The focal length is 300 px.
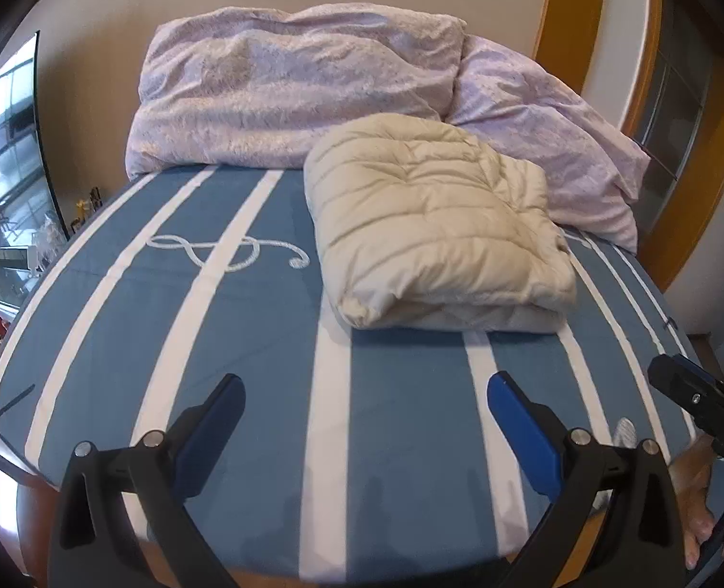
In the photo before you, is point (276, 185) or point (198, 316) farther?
point (276, 185)

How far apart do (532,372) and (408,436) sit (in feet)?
0.468

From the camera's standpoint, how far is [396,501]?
15.7cm

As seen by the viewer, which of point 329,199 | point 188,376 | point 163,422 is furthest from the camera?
point 329,199

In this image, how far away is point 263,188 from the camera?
1.359 ft

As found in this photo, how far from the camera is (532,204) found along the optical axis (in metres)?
0.313

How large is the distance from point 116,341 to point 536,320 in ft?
1.333

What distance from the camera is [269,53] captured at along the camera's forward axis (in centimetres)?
36.4

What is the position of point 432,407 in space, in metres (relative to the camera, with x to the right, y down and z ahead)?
(0.054, 0.087, 0.210)

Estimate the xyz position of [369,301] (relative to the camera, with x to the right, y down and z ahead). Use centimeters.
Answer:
(0.5, 0.5, 22.1)

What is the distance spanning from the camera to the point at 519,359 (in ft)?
0.830

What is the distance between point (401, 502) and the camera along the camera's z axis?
156mm

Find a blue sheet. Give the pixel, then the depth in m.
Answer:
[254, 347], 0.226 m

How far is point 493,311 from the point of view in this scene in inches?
9.74

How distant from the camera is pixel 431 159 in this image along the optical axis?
1.025 ft

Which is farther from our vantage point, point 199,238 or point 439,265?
point 199,238

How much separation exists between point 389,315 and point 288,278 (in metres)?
0.115

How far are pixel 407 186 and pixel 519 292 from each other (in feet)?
0.480
